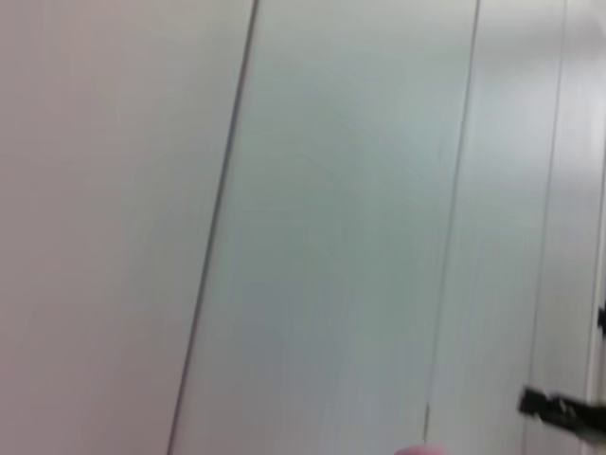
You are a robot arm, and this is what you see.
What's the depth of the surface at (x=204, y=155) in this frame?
Its depth is about 35.5 centimeters.
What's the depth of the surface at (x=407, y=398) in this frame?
Its depth is about 55.1 centimeters.
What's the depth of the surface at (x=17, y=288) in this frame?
Its depth is about 27.8 centimeters.
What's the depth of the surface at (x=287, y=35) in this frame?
Its depth is about 39.9 centimeters.
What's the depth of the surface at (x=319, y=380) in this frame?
Its depth is about 45.1 centimeters.
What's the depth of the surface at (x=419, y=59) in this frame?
Its depth is about 52.4 centimeters.
